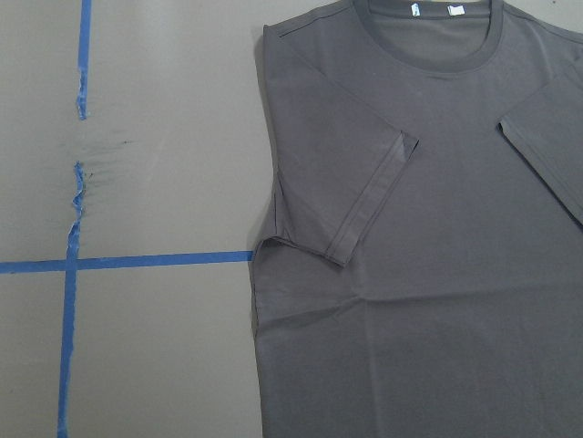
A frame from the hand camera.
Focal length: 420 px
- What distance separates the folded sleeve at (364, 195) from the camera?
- Roughly 44.3 centimetres
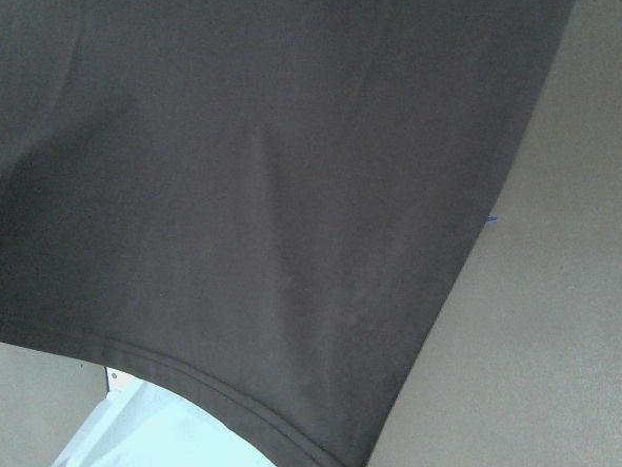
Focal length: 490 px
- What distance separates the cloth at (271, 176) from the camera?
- Roughly 34.5 centimetres
